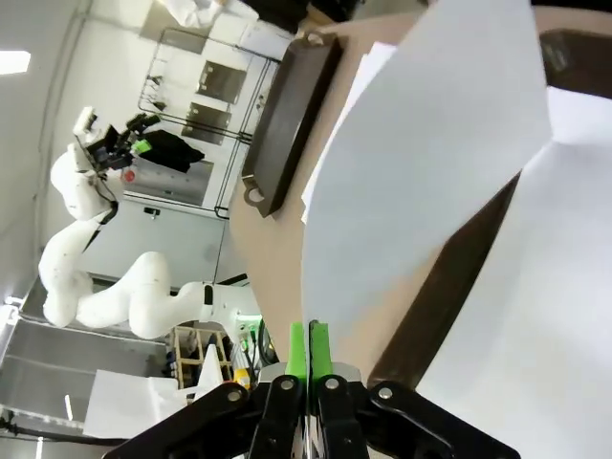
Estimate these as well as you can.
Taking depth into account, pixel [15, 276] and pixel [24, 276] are 0.34 m apart.
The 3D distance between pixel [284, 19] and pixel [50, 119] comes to 3.32 m.
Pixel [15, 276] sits 3.24 m from the camera.
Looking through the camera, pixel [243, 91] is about 4.05 m away.
